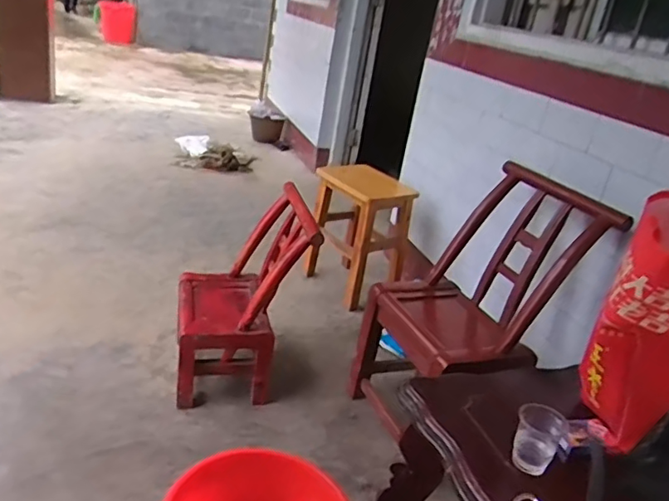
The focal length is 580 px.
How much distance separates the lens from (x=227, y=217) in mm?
2245

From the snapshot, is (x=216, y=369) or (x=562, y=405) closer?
(x=562, y=405)

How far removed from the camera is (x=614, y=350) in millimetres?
773

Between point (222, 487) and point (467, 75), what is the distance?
1193mm

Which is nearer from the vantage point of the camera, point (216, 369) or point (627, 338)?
point (627, 338)

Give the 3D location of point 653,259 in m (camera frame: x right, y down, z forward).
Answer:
(0.377, 0.010, 0.679)

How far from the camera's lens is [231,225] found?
2263mm

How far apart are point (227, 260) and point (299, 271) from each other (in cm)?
31.6

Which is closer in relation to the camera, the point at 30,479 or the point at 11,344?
the point at 30,479

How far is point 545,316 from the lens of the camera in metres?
1.372

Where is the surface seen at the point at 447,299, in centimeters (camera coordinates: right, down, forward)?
(28.2, 12.1, 143.3)

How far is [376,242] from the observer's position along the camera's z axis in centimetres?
183.4

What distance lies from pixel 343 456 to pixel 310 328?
19.22 inches

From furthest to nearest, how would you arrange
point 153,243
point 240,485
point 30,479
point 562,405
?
1. point 153,243
2. point 30,479
3. point 562,405
4. point 240,485

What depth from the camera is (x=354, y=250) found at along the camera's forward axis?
6.155ft

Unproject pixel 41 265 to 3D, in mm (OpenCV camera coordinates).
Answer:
(-1001, 53, 1967)

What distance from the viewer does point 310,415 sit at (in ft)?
4.973

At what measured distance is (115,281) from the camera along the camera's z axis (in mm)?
1882

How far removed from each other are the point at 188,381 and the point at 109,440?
22.2cm

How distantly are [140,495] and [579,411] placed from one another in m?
0.924

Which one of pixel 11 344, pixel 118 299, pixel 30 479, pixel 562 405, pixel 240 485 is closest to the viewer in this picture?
pixel 240 485

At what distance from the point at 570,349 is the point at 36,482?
4.029 ft

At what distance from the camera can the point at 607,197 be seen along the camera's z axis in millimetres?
1253
